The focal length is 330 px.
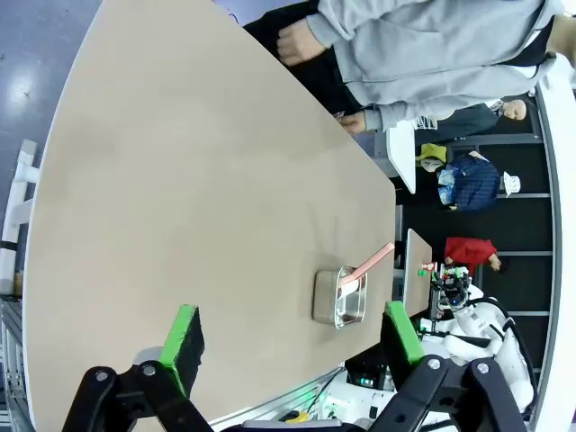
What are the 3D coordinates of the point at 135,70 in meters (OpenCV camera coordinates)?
(-0.168, -0.167, 0.309)

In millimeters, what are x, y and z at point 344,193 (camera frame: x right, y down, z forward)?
(139, -69, 788)

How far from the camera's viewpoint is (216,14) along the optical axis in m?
0.409

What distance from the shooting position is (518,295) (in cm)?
320.9

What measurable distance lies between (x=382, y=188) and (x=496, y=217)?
351.0 cm

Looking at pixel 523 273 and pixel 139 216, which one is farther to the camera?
pixel 523 273

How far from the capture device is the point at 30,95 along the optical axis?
783 mm

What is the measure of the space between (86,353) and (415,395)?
0.983 ft

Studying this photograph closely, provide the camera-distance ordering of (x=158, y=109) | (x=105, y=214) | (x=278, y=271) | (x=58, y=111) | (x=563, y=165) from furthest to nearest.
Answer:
(x=563, y=165) → (x=278, y=271) → (x=158, y=109) → (x=105, y=214) → (x=58, y=111)

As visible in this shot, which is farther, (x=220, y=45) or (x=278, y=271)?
(x=278, y=271)

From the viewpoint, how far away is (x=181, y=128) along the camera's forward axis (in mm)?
368

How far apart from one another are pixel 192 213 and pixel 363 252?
0.619 m

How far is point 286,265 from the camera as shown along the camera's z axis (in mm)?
563

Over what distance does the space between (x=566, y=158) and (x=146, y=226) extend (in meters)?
4.549

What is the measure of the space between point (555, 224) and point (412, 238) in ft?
8.572

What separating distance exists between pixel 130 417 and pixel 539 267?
4390 millimetres

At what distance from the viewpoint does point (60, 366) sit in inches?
9.06

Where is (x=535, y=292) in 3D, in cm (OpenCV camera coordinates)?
(299.2, 85.7, 308.4)

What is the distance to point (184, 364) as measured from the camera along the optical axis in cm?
10.7

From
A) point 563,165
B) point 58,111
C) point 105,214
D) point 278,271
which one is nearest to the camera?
point 58,111

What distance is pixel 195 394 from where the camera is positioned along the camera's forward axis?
372 millimetres

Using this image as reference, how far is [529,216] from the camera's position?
11.041 feet

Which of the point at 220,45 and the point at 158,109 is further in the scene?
the point at 220,45
